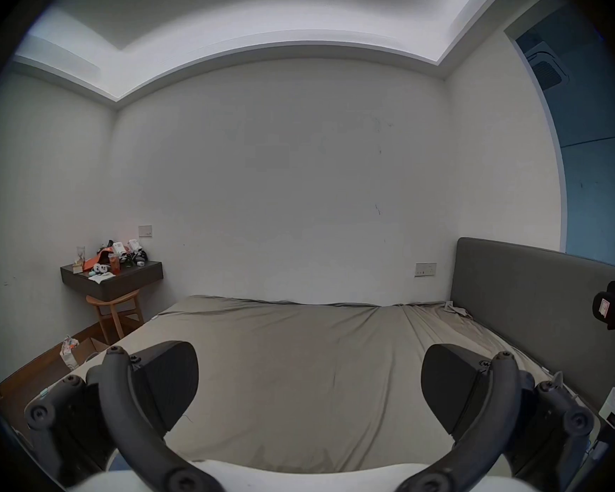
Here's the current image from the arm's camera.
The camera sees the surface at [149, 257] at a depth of 1.3 metres.
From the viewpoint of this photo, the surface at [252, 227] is 1.3 metres away.
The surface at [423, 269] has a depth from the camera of 1.3 metres.
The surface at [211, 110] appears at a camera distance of 1.2 metres.
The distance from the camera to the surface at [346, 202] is 1.2 metres.
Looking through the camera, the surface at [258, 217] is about 1.3 metres away.
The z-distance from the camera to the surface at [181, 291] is 1.4 metres.
